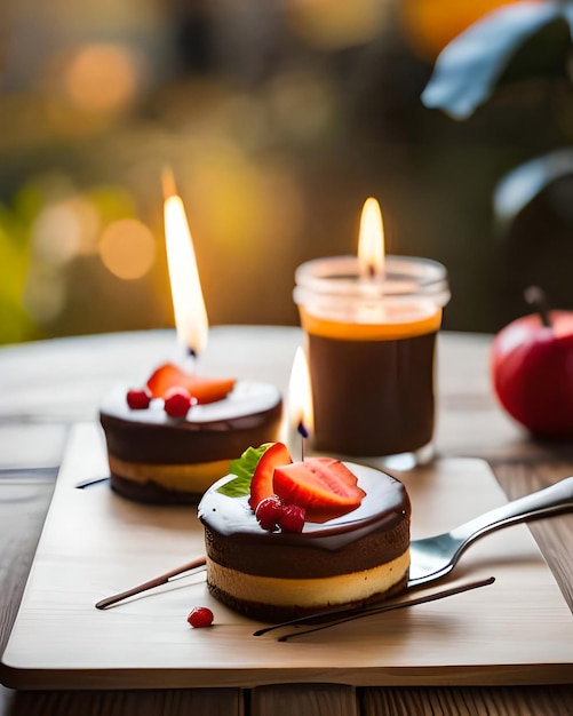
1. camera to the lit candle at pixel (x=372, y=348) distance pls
732 mm
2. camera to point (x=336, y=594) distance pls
585 mm
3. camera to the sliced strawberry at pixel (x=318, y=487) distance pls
590 mm
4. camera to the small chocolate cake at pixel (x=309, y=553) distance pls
578 mm
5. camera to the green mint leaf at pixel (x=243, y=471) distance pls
618 mm
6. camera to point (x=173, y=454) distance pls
688 mm
